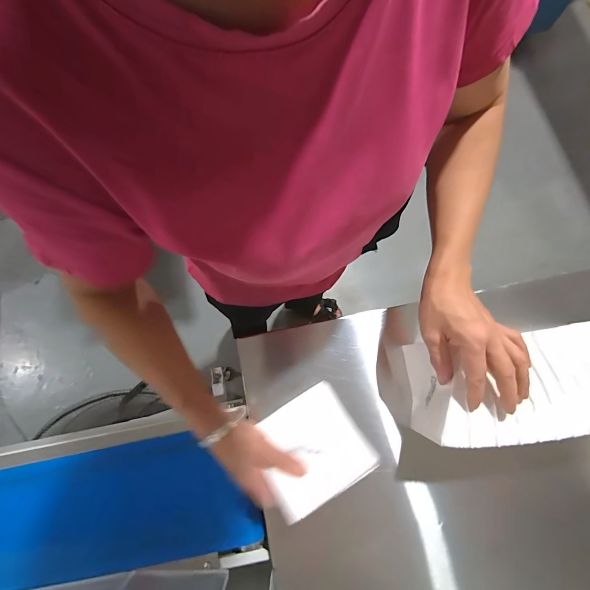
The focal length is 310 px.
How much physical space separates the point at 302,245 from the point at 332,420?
0.251 m

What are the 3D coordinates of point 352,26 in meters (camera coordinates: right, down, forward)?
(0.030, -0.141, 0.166)

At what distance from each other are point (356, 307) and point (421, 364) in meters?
0.947

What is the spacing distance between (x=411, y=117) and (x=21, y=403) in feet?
5.373

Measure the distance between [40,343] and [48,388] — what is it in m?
0.196

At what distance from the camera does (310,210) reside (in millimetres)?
232

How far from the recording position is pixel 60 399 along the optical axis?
4.141 feet

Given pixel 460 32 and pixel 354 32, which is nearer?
pixel 354 32

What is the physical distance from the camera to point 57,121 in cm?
14.5

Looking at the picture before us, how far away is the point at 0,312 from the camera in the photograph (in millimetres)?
1333

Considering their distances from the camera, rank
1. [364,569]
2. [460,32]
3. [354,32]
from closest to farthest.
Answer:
[354,32] < [460,32] < [364,569]

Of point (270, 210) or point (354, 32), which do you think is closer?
point (354, 32)

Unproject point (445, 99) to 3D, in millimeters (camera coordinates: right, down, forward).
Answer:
(114, -149, 240)

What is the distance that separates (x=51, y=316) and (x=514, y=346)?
5.433 feet

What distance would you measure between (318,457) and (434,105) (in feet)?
1.220

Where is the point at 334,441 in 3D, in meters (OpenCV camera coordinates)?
(0.049, 0.180, 0.383)

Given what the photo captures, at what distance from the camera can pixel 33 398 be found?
124.9cm

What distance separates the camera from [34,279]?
135.8cm

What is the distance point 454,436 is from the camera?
33.3 cm

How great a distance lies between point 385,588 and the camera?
40.1cm

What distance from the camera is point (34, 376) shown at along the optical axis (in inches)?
50.48

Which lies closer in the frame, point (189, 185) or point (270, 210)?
point (189, 185)

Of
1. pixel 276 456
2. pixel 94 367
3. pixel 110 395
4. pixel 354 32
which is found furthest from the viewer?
pixel 94 367
